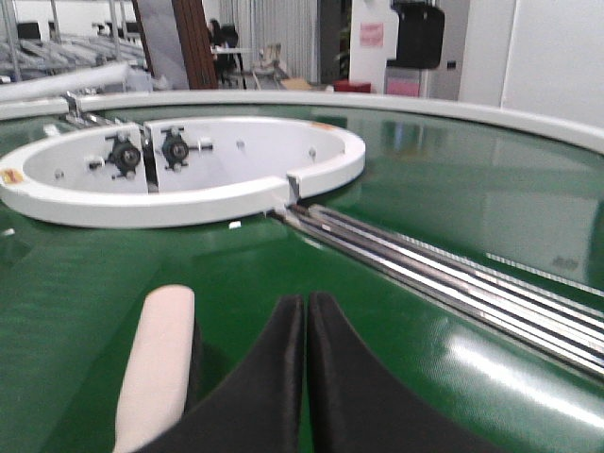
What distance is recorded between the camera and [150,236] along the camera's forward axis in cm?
58.7

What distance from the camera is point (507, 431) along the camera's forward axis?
1.008ft

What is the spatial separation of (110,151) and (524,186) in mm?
815

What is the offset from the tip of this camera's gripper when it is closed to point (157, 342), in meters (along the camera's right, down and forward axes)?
(-0.095, 0.055, 0.185)

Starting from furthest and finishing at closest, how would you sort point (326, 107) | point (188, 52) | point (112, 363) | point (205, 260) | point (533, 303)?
point (188, 52) > point (326, 107) > point (205, 260) > point (533, 303) > point (112, 363)

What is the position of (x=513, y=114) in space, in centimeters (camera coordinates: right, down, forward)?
(54.3, -25.0, 121.5)

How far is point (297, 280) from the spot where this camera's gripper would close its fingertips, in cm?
37.1

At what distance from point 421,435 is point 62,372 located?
0.374 m

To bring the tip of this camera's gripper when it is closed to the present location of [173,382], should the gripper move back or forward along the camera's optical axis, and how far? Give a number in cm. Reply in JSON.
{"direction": "forward", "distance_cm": 15.0}

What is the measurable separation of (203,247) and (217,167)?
61.2 cm

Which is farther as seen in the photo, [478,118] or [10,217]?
[478,118]

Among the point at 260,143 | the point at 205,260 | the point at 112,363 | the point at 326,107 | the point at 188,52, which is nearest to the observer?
the point at 112,363

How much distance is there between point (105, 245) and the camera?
56.5 centimetres

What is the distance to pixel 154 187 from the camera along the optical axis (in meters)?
1.105

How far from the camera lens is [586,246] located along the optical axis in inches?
22.14

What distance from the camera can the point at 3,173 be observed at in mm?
709

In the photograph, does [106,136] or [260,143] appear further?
[260,143]

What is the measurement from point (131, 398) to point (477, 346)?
0.884 ft

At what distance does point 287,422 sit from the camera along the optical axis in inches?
2.58

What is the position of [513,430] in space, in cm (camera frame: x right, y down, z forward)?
(13.7, 14.3, 30.8)

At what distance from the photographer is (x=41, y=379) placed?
354 mm

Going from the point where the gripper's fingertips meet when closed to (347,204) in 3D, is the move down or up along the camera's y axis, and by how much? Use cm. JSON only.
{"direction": "up", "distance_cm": 4.1}

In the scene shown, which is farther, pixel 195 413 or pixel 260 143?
pixel 260 143

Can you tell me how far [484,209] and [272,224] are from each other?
12.12 inches

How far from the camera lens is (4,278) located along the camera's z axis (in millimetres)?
493

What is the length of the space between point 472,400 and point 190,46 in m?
1.923

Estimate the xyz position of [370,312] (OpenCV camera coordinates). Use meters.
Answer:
(0.062, 0.094, 0.433)
